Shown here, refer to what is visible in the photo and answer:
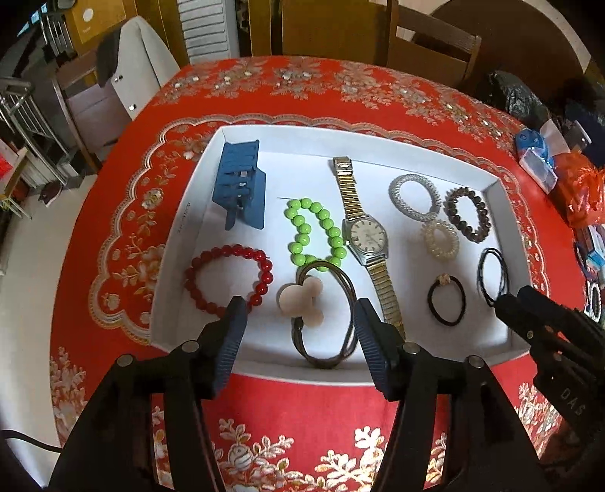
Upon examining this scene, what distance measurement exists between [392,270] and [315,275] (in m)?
0.07

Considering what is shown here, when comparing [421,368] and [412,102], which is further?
[412,102]

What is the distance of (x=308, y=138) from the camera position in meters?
0.21

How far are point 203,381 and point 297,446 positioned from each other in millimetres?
125

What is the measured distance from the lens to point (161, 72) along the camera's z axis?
17.92 inches

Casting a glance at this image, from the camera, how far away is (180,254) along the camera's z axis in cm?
16.5

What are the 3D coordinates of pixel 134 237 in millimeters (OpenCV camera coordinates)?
(-166, -9, 188)

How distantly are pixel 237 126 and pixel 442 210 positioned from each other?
0.744 ft

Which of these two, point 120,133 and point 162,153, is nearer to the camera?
point 162,153

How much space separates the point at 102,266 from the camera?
173 millimetres

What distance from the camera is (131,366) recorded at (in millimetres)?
58

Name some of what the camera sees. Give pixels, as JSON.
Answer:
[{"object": "brown tie", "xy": [325, 314]}]

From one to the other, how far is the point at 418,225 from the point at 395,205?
0.03m

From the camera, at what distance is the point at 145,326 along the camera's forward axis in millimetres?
156

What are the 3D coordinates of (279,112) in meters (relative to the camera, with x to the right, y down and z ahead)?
(-0.030, -0.174, 0.268)

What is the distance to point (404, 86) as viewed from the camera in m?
0.34

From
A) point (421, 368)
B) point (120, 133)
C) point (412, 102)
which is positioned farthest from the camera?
point (120, 133)

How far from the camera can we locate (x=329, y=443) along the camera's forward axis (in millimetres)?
128
